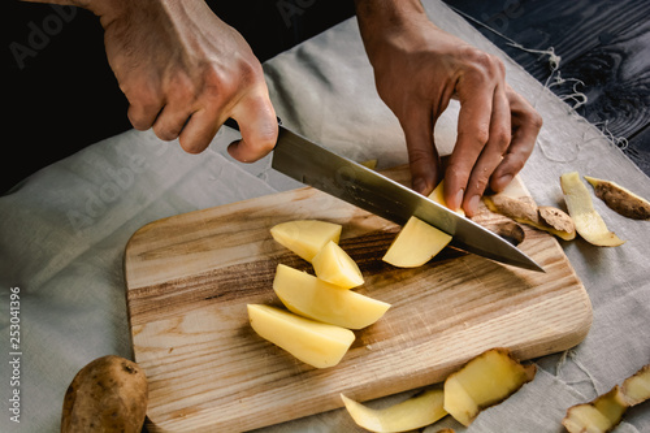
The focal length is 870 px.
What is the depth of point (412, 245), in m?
0.58
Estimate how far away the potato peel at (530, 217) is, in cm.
61.5
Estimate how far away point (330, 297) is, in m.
0.55
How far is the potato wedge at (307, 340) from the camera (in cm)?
53.5
